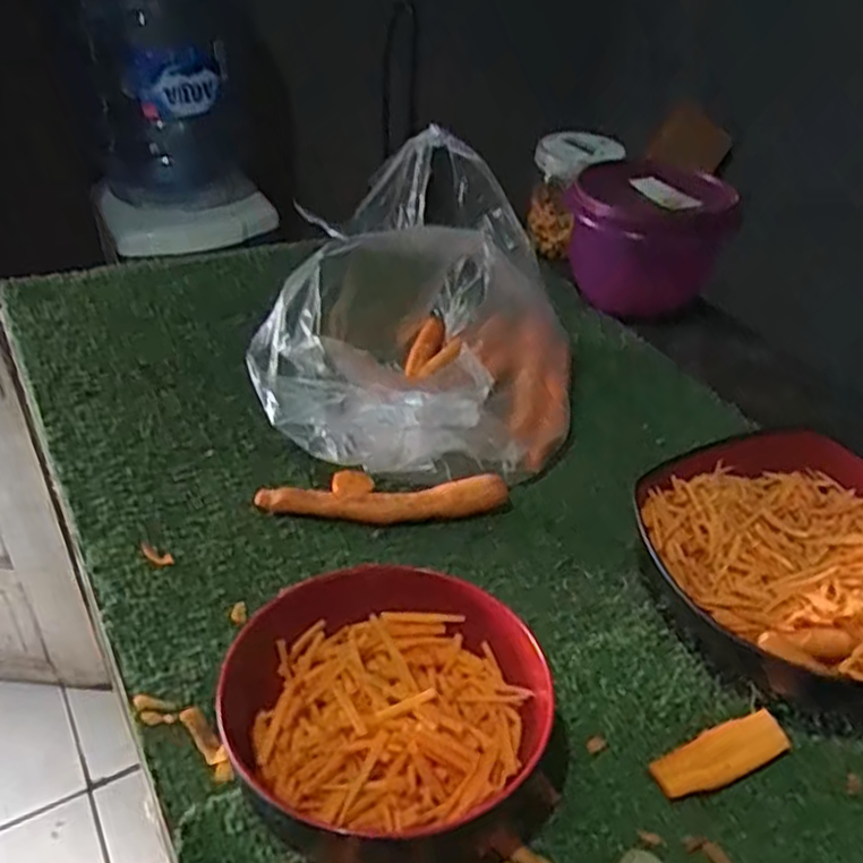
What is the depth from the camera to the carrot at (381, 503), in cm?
52.0
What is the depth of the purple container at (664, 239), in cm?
73.8
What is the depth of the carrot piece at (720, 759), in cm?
39.4
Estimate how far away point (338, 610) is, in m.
0.349
